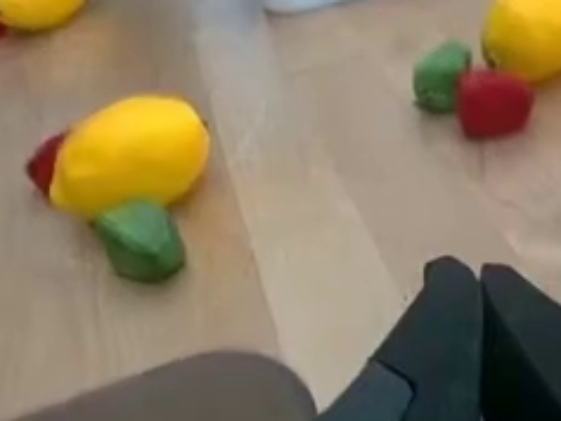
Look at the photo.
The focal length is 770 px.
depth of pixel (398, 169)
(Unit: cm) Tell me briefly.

Close to 34cm.

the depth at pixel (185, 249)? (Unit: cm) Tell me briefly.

33cm, roughly.

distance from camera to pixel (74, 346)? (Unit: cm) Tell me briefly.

Roughly 30cm from the viewpoint.

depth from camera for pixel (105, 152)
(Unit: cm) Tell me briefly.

Around 34cm.

